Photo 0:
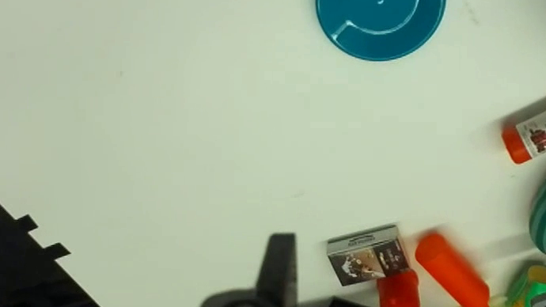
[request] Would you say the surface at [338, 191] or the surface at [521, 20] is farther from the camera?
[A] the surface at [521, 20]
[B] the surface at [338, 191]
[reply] B
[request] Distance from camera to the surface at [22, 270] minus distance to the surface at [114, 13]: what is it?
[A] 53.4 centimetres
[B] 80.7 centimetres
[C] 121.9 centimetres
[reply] C
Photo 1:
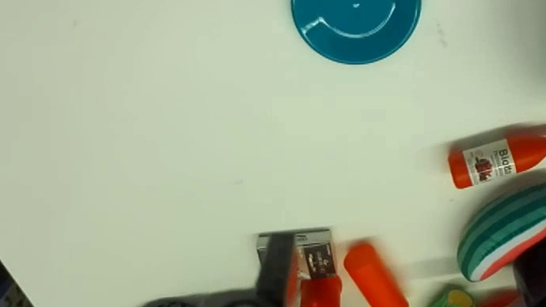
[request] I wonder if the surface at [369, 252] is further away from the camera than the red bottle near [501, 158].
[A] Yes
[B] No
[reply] A
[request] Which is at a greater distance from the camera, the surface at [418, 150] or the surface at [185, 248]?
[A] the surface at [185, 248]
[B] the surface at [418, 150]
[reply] A
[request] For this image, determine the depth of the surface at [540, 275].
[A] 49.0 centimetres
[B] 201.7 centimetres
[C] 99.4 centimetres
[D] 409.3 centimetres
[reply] A
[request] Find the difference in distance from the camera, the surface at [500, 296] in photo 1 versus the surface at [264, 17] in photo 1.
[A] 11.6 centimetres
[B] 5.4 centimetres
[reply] A
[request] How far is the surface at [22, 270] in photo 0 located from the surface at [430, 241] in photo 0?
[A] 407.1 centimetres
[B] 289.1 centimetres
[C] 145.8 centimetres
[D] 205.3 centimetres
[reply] C
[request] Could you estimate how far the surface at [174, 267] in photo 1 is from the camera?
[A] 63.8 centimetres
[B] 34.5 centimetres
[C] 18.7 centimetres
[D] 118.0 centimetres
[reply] A
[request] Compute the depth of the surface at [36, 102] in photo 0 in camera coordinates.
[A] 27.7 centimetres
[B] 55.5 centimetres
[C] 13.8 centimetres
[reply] B
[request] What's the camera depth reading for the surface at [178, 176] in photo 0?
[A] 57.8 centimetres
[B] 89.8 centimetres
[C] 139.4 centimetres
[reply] A
